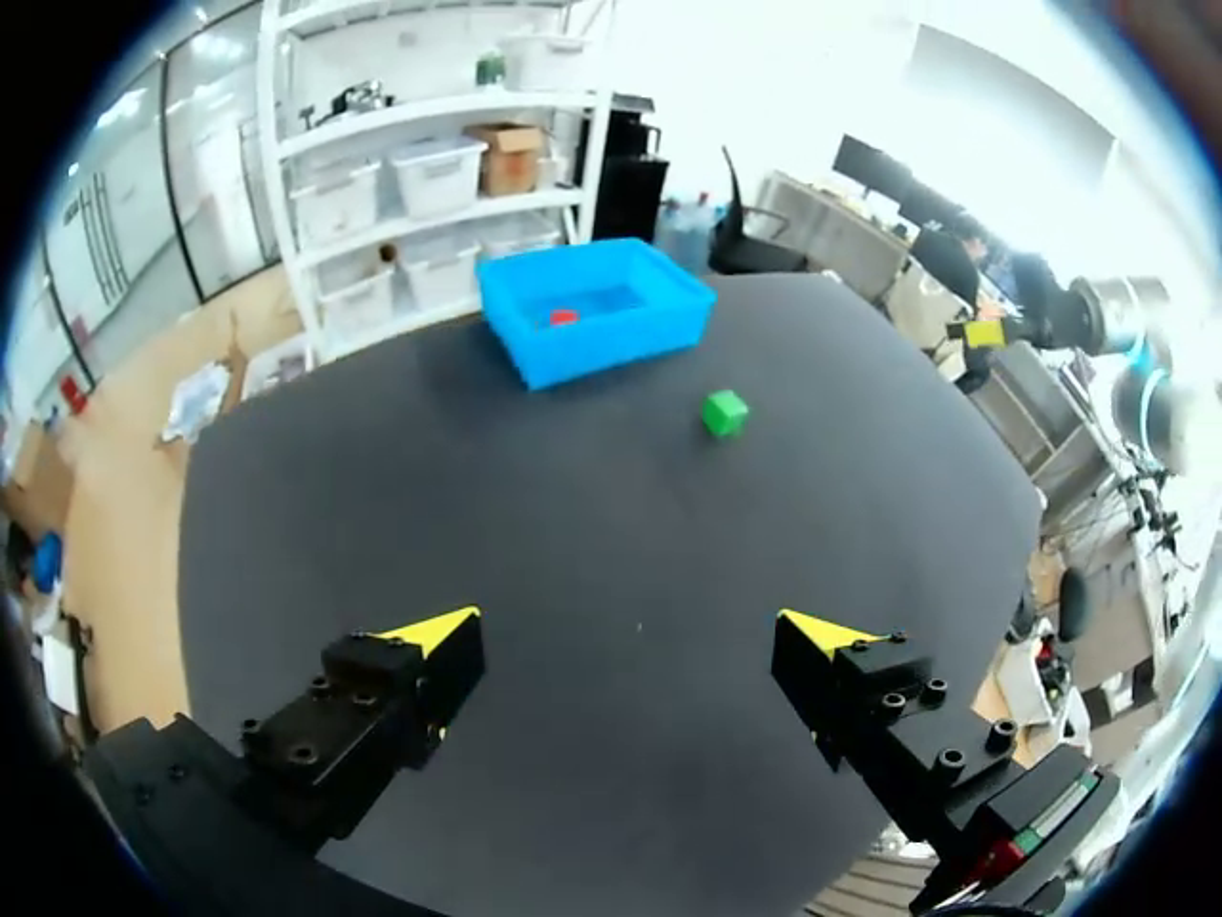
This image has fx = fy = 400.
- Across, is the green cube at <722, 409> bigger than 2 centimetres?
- Yes.
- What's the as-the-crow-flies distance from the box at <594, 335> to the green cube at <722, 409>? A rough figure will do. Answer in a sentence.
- It's about 14 centimetres.
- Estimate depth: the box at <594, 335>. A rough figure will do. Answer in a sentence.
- The box at <594, 335> sits about 37 centimetres away.
